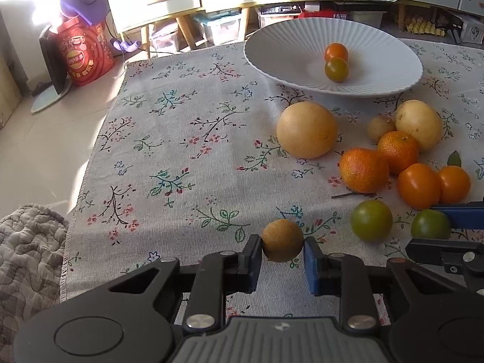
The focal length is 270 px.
Does the big yellow fruit located at [306, 129] fit in 2 centimeters of space side to side? Return a boolean.
Answer:
false
I'd like to know the distance between the white bowl located at [290, 49] and the green tomato located at [430, 225]. In cm, please. Reply in plain English.
Answer:
They're about 27.4 centimeters apart.
need distance the tablecloth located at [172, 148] to the small brown fruit located at [281, 240]
In cm, please. Reply in plain English.
Answer:
It's about 14.6 centimeters.
